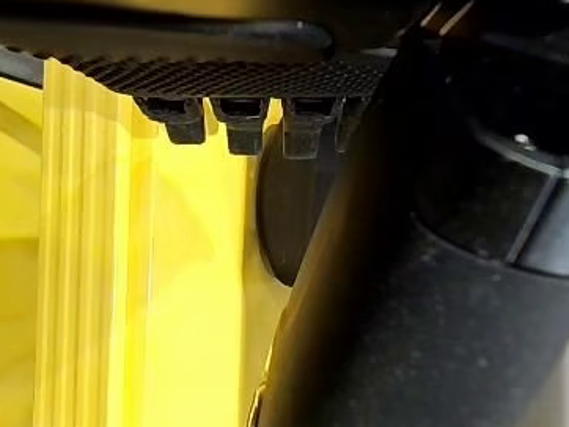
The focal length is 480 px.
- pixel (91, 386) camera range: 227 millimeters
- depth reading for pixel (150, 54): 65 millimeters
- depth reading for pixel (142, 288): 229 millimeters
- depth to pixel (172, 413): 253 millimeters
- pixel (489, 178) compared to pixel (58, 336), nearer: pixel (489, 178)
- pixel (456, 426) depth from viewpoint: 72 millimeters
